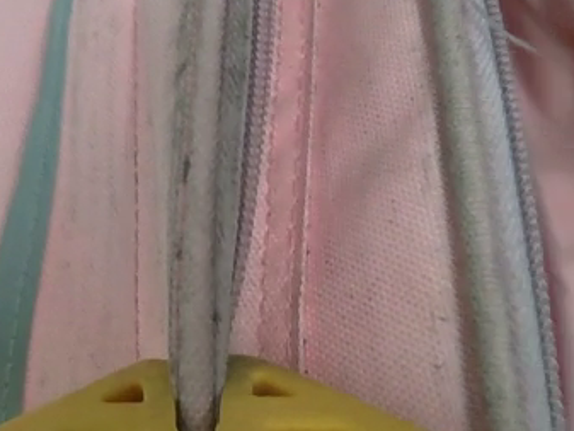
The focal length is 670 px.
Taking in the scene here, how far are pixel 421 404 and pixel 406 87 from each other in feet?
0.161

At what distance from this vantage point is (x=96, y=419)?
7.4 centimetres

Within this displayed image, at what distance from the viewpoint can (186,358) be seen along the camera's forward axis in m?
0.081

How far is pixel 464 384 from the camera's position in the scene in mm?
93

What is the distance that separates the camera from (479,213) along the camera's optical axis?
0.325 ft

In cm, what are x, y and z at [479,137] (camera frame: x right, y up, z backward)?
(2.8, 1.2, -10.3)

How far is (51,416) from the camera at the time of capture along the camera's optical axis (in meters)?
0.074

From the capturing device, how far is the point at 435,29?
11.1cm

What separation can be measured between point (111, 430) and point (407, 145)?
6.2 cm

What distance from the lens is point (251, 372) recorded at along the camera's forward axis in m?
0.088

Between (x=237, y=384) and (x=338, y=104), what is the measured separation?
5.5 centimetres

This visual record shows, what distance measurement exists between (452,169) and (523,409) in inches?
1.32

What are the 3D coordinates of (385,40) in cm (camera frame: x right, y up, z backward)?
(1.7, 3.1, -11.7)

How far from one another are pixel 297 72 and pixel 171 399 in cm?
6.7

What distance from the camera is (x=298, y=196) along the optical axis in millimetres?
114

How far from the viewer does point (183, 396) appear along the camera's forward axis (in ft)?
0.263

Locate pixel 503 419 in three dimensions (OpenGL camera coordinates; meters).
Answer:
(0.027, -0.025, -0.091)

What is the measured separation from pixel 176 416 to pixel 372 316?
3.6 cm
